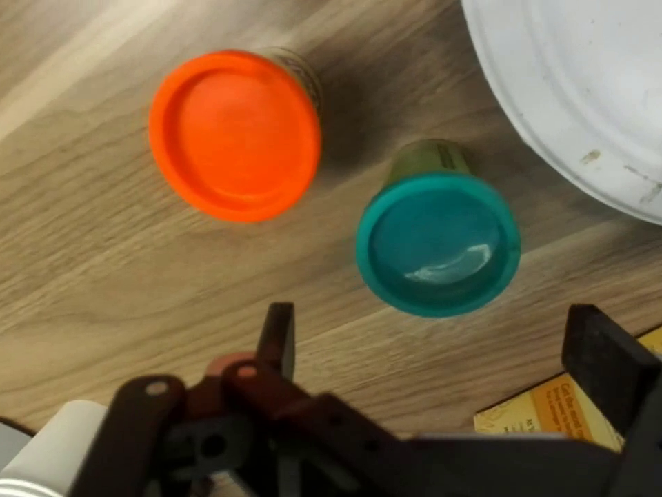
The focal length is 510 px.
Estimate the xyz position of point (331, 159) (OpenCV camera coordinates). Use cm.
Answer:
(0.0, -3.6, 20.5)

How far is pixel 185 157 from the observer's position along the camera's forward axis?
0.514ft

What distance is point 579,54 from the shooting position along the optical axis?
0.167 meters

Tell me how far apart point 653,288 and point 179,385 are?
0.199 metres

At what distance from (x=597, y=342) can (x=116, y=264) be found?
0.210m

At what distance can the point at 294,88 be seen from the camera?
5.51 inches

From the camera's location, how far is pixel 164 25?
0.188 metres

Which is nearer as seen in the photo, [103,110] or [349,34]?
[349,34]

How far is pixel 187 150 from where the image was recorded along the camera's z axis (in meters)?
0.156

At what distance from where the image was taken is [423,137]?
0.195 meters

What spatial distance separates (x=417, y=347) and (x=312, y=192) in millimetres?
94

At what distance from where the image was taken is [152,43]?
19.2 cm

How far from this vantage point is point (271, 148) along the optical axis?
0.151 metres

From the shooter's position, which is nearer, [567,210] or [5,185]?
[567,210]

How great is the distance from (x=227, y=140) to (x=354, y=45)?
0.064 metres

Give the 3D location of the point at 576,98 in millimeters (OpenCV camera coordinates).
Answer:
(81, -50, 167)

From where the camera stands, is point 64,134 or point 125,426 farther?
point 64,134

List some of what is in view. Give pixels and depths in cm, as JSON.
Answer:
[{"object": "teal-lidded tub", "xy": [437, 242], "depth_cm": 15.9}, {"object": "orange-lidded tub", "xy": [237, 134], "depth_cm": 15.2}]
